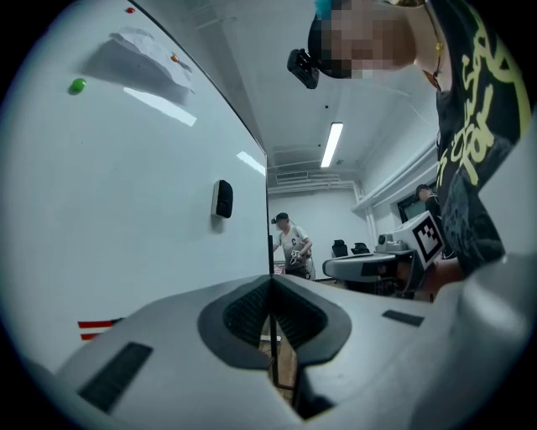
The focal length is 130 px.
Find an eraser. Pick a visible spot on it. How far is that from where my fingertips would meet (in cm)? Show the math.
Where the fingertips would meet: at (278, 272), depth: about 11.0 cm
Eraser: at (222, 197), depth: about 34.1 cm
Forward = object depth - fingertip depth = 34.1 - 11.0 = 23.1 cm
Right of the fingertips: about -13.9 cm
Down from the fingertips: about -10.0 cm
Total distance = sqrt(forward^2 + right^2 + down^2) = sqrt(23.1^2 + (-13.9)^2 + (-10.0)^2) = 28.8 cm
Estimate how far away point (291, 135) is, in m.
2.774
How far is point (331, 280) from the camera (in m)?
2.936
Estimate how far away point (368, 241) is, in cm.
325.1
